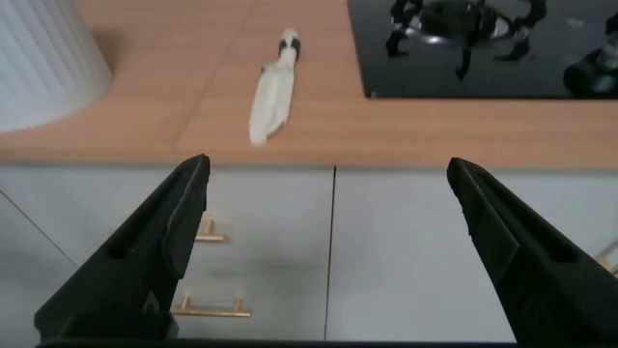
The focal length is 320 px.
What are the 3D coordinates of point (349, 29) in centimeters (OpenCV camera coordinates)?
(6.3, -22.3, 49.3)

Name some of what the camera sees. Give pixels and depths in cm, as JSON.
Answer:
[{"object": "knife", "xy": [273, 87], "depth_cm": 34.0}, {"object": "holder", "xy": [43, 53], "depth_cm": 31.7}]

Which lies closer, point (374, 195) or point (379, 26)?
point (374, 195)

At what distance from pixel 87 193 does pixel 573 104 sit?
0.53 metres

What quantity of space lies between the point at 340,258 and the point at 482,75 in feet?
0.95

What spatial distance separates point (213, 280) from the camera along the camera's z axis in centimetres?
49.0

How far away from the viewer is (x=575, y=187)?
31.1 centimetres

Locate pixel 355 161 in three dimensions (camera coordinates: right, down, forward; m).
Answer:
(0.042, -0.009, 0.283)

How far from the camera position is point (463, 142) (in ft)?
0.99

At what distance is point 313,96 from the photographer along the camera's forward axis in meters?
0.35

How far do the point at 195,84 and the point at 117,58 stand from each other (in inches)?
5.72

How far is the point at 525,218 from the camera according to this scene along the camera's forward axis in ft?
0.30

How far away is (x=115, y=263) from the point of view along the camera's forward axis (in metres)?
0.07

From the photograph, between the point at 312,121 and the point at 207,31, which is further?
the point at 207,31

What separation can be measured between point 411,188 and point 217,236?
0.762ft

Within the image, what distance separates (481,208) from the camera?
10.3 cm

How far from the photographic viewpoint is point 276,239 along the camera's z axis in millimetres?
392
